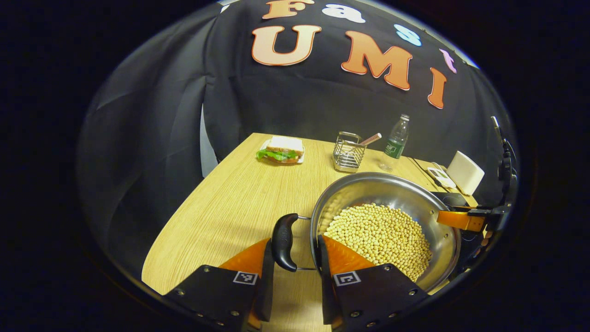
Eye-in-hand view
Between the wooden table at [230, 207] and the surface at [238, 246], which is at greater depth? the wooden table at [230, 207]
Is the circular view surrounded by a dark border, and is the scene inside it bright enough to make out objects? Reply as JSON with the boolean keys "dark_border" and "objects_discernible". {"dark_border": true, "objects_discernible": true}
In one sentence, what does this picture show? A fisheye view from a gripper shows a wooden table holding a metal pot of beige beans or pellets, a sandwich-like item, a small wire basket and a bottle, with colourful letters on a dark curtain behind.
